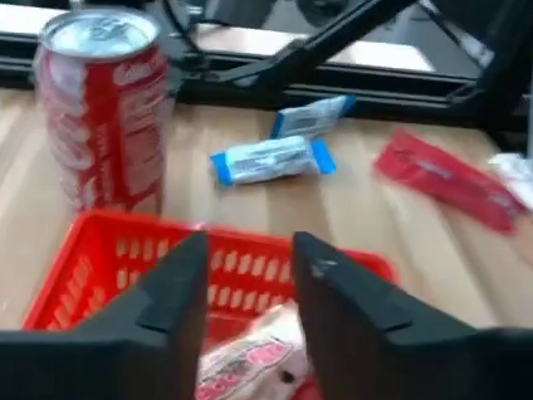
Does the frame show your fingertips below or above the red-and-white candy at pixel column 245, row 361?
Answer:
The fingertips appear above the red-and-white candy at pixel column 245, row 361 in the frame.
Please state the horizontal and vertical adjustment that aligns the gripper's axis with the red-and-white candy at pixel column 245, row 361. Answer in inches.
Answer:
You'd move 0.1 inches right and 3.2 inches down.
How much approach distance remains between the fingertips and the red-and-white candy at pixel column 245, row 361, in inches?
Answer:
1.8 inches along the approach axis.
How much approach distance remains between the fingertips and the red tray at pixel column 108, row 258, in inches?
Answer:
3.3 inches along the approach axis.
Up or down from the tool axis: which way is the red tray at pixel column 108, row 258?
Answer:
Go down.
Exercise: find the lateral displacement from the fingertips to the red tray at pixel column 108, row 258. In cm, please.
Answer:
6.5 centimeters left or so.
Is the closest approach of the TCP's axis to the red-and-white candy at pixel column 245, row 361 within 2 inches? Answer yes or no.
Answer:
no
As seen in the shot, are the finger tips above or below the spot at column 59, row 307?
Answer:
In the shot, the finger tips are above the spot at column 59, row 307.
